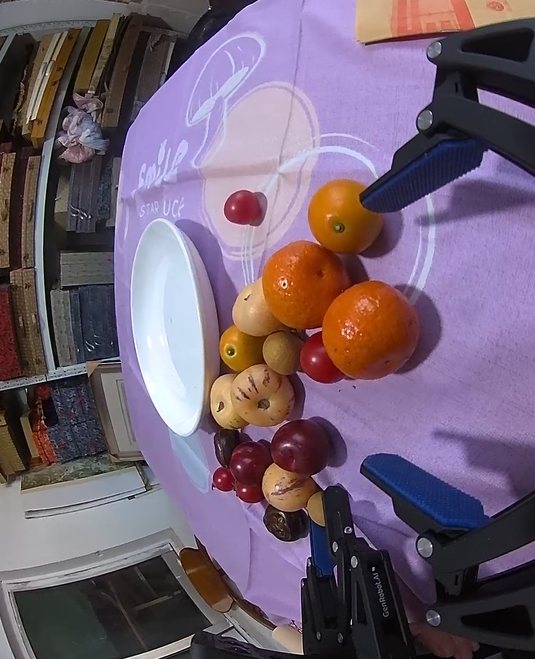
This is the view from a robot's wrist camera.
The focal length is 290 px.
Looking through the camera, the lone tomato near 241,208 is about 20.1 centimetres away.
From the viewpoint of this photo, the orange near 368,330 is 11.2 centimetres away.
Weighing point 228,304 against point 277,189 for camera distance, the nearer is point 277,189.
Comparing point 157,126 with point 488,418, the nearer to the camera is point 488,418.
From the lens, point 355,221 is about 12.0 centimetres away.
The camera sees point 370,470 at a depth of 9.2 centimetres.
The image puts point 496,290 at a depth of 9.8 centimetres.
